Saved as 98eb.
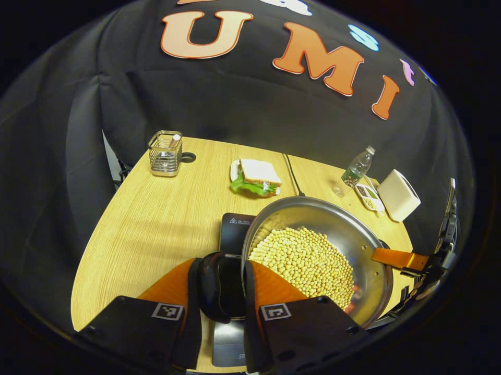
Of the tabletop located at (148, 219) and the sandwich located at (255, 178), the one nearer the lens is the tabletop.
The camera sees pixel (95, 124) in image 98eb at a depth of 40.8 centimetres.
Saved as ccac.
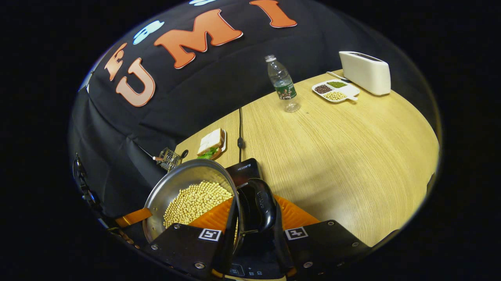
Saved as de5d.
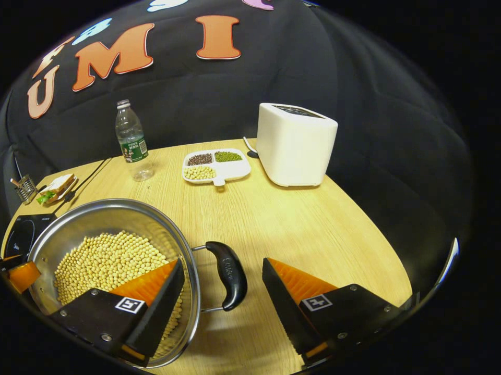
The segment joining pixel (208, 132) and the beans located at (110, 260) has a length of 56.5 centimetres.
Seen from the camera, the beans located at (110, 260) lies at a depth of 14.9 centimetres.
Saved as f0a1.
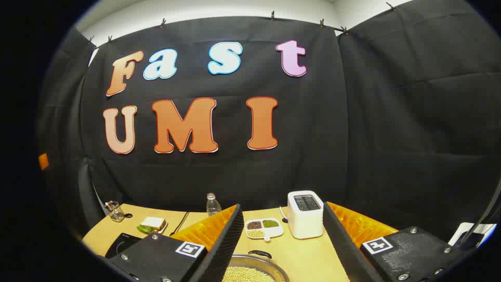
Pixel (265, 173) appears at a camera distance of 87.9 centimetres.
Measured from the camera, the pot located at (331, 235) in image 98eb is 26.6 centimetres away.
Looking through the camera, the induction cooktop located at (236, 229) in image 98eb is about 28.1 centimetres away.
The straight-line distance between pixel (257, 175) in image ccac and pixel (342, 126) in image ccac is 26.6 centimetres.
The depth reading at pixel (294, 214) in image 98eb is 24.6 centimetres.
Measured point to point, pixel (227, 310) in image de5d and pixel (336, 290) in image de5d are 7.6 centimetres apart.
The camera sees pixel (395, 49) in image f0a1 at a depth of 50.1 centimetres.
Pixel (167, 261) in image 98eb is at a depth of 23.5 centimetres.
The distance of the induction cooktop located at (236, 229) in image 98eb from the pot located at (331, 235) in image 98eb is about 17.4 centimetres.
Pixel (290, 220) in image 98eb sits 24.8 centimetres from the camera.
